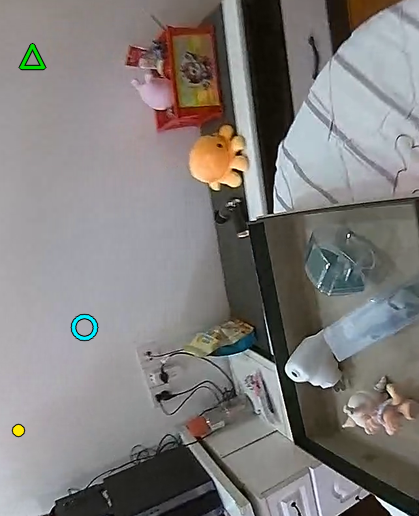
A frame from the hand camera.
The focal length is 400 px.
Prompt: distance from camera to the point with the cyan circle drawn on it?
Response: Close to 134.8 cm.

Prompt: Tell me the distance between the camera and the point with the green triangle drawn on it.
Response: The depth is 118.8 cm.

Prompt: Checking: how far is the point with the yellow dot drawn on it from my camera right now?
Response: The point with the yellow dot drawn on it sits about 126.9 cm away.

